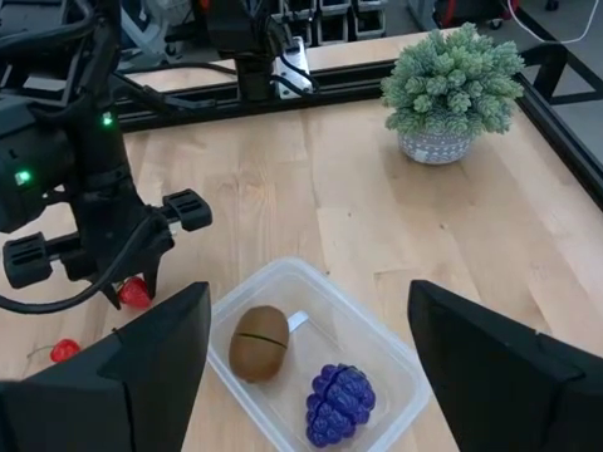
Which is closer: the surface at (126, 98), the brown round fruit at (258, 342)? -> the brown round fruit at (258, 342)
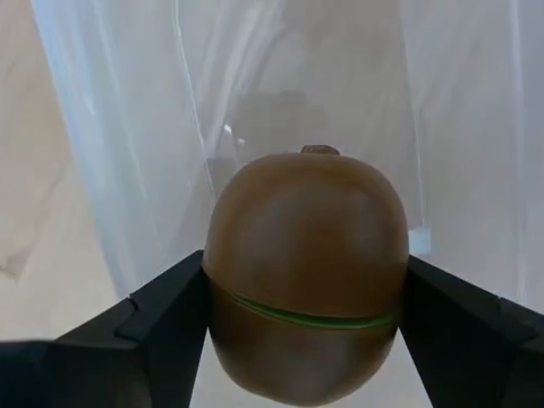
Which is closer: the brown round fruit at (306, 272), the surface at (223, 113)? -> the brown round fruit at (306, 272)
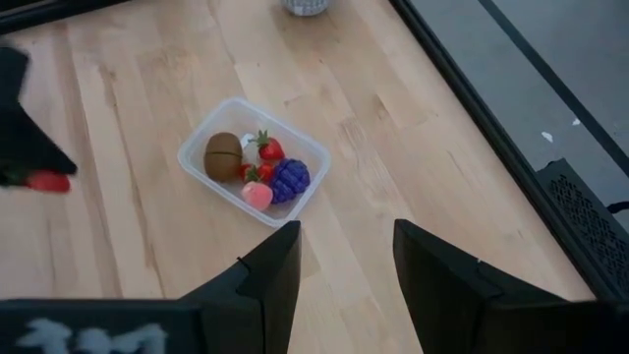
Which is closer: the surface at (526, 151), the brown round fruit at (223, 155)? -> the brown round fruit at (223, 155)
